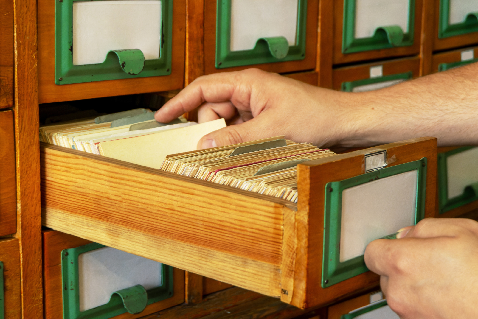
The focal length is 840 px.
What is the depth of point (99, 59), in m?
0.804
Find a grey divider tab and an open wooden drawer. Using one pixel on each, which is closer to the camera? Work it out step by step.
Grey divider tab: pixel (259, 146), depth ≈ 73.2 cm
Open wooden drawer: pixel (230, 217), depth ≈ 62.8 cm
Depths: 62.8 < 73.2
Answer: open wooden drawer
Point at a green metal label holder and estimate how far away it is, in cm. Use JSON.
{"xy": [335, 219], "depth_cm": 61.2}
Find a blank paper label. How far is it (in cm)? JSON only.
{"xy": [376, 211], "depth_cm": 64.3}
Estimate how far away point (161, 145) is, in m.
0.778
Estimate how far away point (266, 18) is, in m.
0.946
